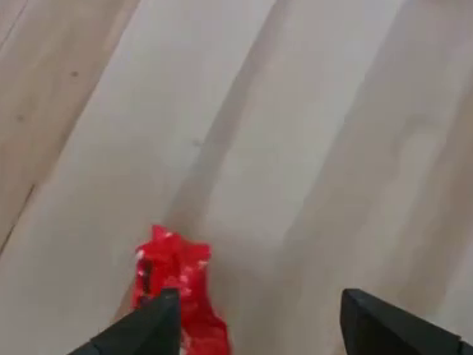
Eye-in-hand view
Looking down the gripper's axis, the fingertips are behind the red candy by 0.033 metres.
